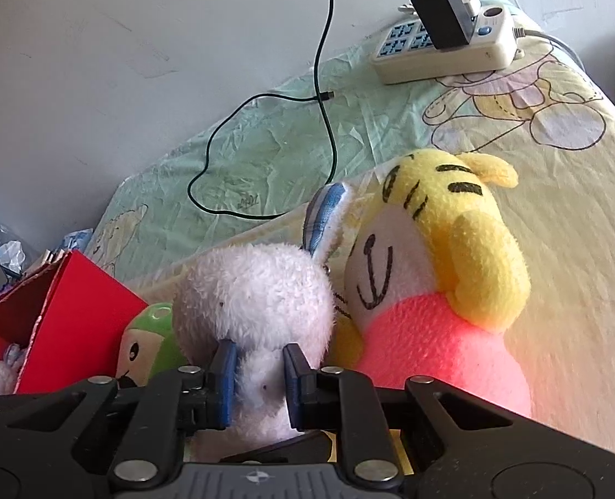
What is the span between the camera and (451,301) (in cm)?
15.7

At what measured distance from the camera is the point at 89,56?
21.90 inches

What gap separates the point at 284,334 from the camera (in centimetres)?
14.1

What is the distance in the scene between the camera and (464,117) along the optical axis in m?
0.334

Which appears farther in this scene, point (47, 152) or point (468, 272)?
point (47, 152)

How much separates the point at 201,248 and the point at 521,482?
420 mm

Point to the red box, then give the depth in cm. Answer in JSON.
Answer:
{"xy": [76, 313], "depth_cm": 28.6}

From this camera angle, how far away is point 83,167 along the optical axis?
739 millimetres

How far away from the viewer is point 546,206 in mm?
240

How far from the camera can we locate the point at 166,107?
63.8 centimetres

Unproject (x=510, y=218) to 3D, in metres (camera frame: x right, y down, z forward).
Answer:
(0.138, -0.020, 0.253)

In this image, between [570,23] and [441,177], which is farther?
[570,23]

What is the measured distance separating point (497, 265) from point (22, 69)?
0.789m

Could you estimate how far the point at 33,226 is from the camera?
874mm

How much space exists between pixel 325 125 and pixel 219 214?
0.525 feet

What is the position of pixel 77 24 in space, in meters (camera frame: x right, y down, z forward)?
(-0.359, -0.368, 0.509)

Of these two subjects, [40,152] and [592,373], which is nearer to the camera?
[592,373]

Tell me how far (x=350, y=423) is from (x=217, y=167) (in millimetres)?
514
